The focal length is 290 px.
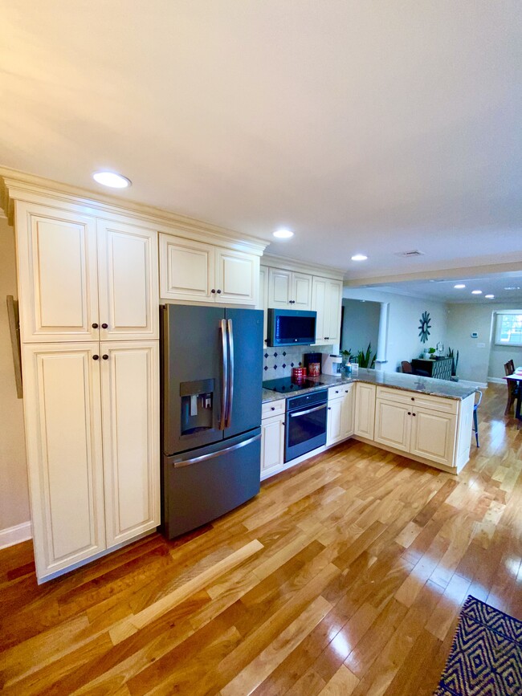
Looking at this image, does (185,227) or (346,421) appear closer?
(185,227)

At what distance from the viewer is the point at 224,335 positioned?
2.19 m

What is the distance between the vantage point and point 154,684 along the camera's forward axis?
1.33 m

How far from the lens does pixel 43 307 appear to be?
5.34 ft

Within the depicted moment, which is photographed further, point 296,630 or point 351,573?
point 351,573

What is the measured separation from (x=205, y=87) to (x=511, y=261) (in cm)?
327

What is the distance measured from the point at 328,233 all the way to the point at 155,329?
5.22 ft

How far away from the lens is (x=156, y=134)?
1.17 metres

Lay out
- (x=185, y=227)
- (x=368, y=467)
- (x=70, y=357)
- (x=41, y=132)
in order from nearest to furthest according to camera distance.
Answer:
(x=41, y=132), (x=70, y=357), (x=185, y=227), (x=368, y=467)

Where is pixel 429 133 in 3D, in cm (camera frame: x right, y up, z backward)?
(65, 82, -111)

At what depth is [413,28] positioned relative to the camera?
2.35ft

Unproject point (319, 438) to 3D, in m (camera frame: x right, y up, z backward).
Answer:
(0.70, -1.10, -3.48)

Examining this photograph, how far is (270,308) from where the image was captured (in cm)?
315

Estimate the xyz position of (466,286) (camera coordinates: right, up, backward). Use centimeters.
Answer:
(374, 111, -524)

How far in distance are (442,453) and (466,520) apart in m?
0.85

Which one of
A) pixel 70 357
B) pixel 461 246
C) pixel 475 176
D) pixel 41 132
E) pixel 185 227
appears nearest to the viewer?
pixel 41 132

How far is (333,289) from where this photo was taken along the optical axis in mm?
3984

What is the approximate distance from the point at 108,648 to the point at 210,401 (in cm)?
142

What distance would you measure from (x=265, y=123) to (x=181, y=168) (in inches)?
21.4

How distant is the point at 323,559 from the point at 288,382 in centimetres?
189

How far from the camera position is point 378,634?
156cm

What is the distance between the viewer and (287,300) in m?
3.33

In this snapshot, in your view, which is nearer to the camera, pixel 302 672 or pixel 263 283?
pixel 302 672
